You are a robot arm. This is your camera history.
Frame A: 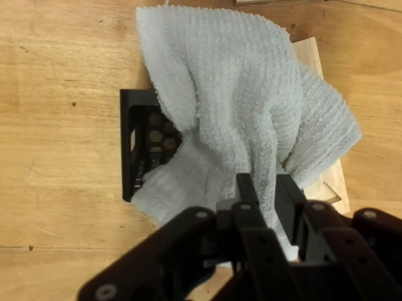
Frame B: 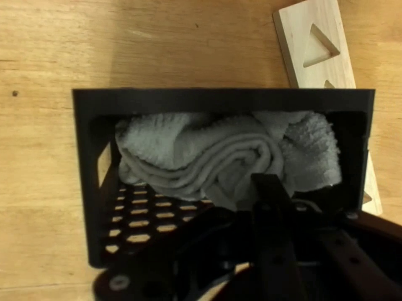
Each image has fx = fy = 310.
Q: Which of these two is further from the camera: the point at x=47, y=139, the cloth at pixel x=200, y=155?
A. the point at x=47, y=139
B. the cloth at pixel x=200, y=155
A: A. the point at x=47, y=139
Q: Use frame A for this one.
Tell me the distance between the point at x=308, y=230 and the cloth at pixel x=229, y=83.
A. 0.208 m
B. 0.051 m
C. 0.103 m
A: C. 0.103 m
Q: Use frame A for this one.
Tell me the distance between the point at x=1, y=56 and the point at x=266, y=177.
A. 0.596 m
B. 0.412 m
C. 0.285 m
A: C. 0.285 m
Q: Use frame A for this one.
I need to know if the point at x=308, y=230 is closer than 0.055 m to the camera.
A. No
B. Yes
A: A. No
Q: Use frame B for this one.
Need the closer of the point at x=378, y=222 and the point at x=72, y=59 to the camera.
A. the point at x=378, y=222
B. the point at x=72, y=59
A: A. the point at x=378, y=222
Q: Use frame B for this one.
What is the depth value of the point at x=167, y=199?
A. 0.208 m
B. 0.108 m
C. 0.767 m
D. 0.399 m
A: A. 0.208 m
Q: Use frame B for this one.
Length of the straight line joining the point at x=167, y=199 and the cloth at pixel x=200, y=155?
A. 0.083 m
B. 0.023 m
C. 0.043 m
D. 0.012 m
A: C. 0.043 m
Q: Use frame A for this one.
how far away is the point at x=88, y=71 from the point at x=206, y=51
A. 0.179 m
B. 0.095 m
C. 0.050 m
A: A. 0.179 m
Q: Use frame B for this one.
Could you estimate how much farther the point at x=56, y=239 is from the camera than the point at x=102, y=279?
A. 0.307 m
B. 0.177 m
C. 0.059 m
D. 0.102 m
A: B. 0.177 m
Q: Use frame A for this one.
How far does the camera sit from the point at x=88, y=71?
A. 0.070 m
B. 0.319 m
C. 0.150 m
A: B. 0.319 m
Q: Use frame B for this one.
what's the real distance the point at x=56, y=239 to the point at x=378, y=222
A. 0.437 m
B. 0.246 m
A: B. 0.246 m
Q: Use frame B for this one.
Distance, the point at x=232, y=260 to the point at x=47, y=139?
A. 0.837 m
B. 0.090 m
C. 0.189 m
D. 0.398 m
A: C. 0.189 m
